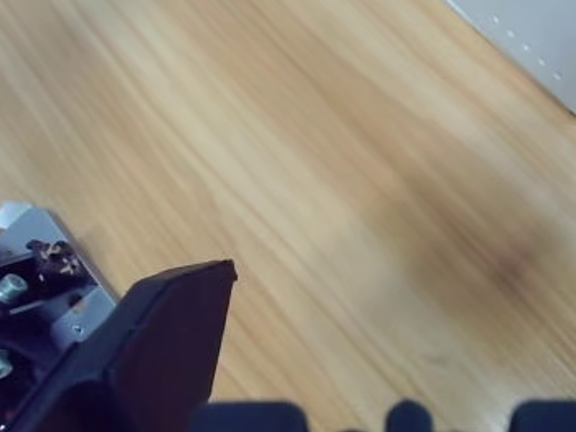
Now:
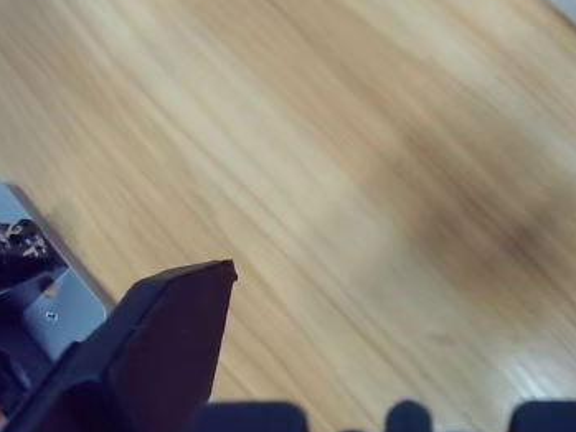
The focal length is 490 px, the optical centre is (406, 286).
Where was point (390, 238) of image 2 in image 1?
[391, 268]
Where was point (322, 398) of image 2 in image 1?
[325, 412]
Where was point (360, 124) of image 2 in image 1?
[368, 170]
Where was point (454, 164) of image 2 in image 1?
[449, 206]
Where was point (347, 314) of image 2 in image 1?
[350, 335]
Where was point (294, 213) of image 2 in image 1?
[306, 244]
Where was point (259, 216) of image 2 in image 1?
[275, 246]
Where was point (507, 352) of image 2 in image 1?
[494, 373]
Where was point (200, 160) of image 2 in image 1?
[224, 195]
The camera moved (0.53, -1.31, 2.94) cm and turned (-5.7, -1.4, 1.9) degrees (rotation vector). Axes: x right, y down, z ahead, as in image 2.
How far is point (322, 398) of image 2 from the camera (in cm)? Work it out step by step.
In image 1: (325, 412)
Lens distortion: small
Corrected for the turn = (325, 412) rotated by (5.7, 1.4, -1.9) degrees = (342, 363)
Parallax in y = 363 - 398 = -35 px
Pixels from centre = 363 - 286 = 77 px
Depth = (focal length * move down - pixels from centre * move ahead) / parallax = (490 * (-1.31) - 77 * 2.94) / (-35) = (-641.9 - 226.38) / (-35) = -868.28 / (-35) = 24.8 cm
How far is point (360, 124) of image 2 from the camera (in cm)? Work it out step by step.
In image 1: (368, 170)
Lens distortion: small
Corrected for the turn = (368, 170) rotated by (5.7, 1.4, -1.9) degrees = (374, 119)
Parallax in x = 374 - 360 = 14 px
Pixels from centre = 374 - 406 = -32 px
Depth = (focal length * move right - pixels from centre * move ahead) / parallax = (490 * 0.53 - (-32) * 2.94) / 14 = (259.7 - (-94.08)) / 14 = 353.78 / 14 = 25.3 cm
